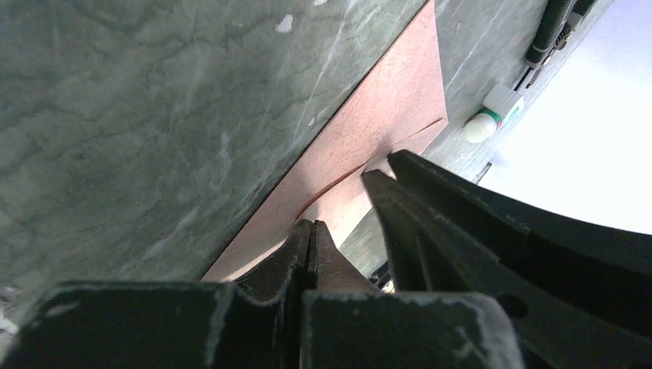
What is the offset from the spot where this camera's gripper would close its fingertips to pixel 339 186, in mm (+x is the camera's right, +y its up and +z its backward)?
(13, 18, -3)

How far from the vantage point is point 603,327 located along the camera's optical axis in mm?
94

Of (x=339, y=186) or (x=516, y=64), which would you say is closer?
(x=339, y=186)

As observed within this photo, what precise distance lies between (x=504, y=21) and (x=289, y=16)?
0.148 meters

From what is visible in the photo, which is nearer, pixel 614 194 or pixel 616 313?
pixel 616 313

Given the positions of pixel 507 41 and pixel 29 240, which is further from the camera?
pixel 507 41

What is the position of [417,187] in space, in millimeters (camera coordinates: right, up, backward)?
(45, 0, -162)

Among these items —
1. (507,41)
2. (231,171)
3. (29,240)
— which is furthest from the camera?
(507,41)

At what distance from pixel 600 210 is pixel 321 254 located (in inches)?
26.20

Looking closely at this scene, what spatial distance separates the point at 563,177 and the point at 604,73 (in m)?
0.182

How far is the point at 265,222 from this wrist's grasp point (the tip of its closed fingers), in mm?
33

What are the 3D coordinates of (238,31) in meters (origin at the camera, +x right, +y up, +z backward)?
(-0.017, 0.030, -0.064)

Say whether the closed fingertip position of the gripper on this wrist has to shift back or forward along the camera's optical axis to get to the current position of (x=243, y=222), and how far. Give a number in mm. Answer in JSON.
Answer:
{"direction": "back", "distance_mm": 36}

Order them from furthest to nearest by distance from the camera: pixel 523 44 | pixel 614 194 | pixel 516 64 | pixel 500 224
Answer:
1. pixel 614 194
2. pixel 516 64
3. pixel 523 44
4. pixel 500 224

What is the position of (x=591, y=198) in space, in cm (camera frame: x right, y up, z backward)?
(46.0, -2.1, -56.7)

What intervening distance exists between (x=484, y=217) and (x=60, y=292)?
0.460 ft

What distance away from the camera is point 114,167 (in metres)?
0.064

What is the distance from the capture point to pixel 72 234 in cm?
6.7

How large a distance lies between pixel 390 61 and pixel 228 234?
0.079 m

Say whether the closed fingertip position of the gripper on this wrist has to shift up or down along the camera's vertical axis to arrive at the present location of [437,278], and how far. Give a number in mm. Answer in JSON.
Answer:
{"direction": "down", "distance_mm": 19}

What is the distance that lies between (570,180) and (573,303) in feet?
1.853

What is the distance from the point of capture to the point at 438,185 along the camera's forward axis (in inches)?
5.89

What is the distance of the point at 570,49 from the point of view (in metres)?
0.414

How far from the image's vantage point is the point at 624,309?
0.373 feet

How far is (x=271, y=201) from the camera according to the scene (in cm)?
11.4

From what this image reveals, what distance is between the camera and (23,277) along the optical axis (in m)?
0.065

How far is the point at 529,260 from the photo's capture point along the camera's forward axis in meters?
0.133
